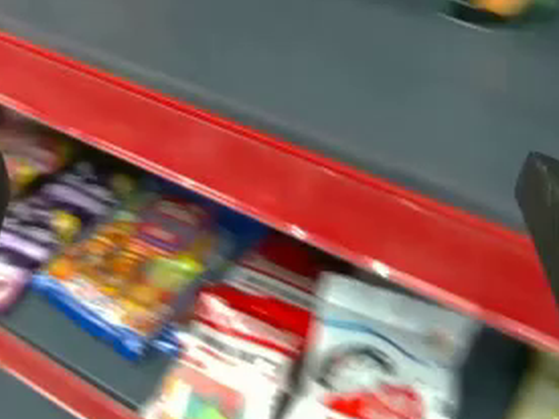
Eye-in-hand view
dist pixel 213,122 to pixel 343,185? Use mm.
72

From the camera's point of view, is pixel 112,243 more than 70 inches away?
No.

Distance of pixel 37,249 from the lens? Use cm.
77.6

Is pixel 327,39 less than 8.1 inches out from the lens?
No.

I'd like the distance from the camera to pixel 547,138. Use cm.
32.2

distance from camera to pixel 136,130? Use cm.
34.3

